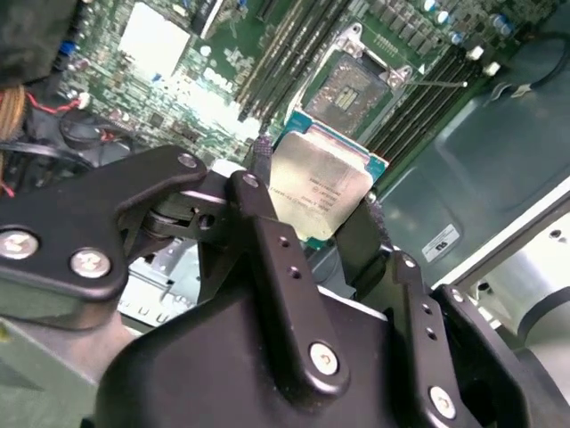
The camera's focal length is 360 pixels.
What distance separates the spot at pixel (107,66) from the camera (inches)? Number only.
12
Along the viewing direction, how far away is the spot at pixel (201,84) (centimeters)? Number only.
31
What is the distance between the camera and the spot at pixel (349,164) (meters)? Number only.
0.14
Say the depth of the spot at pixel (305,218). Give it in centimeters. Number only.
15
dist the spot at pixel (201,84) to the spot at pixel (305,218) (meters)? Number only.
0.21
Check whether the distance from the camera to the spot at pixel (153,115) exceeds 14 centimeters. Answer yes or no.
yes
